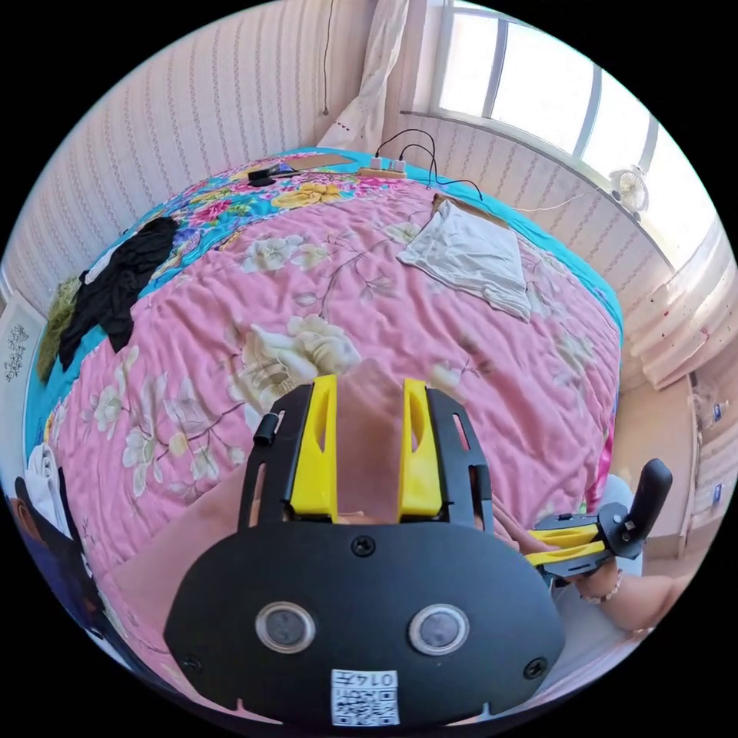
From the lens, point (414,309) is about 273 mm away.
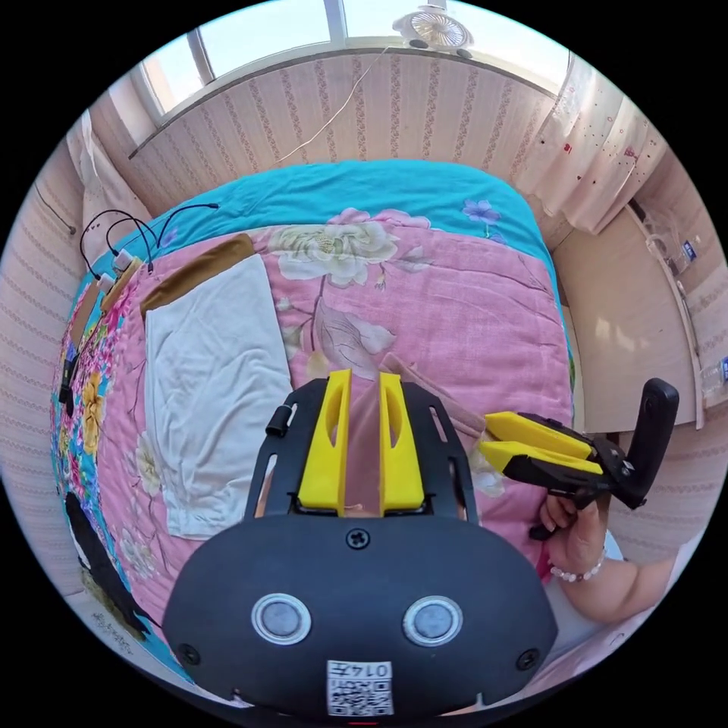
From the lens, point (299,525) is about 48 mm away.
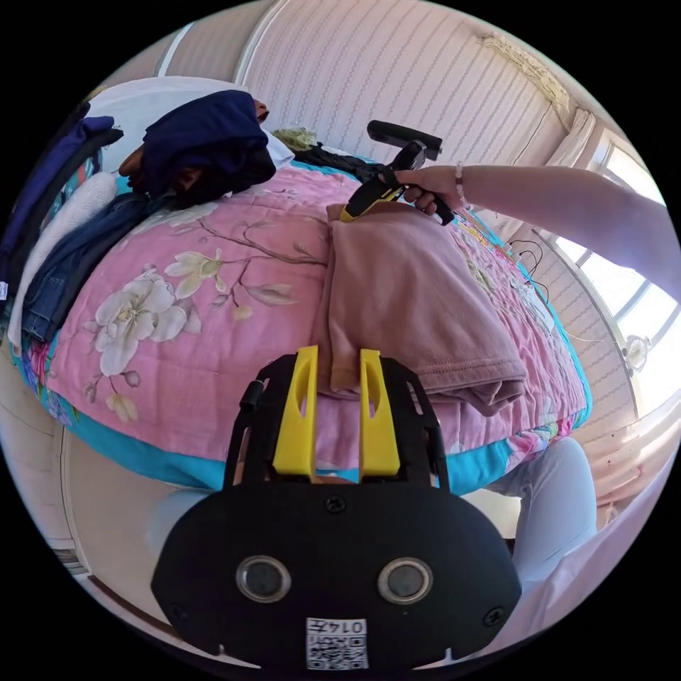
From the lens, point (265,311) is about 172 mm away.
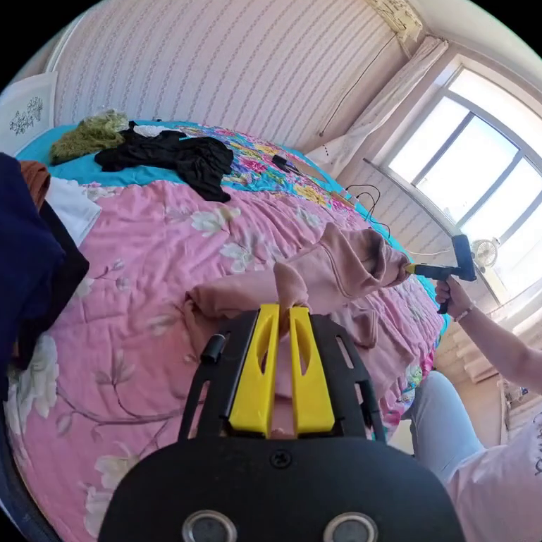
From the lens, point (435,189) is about 1347 mm away.
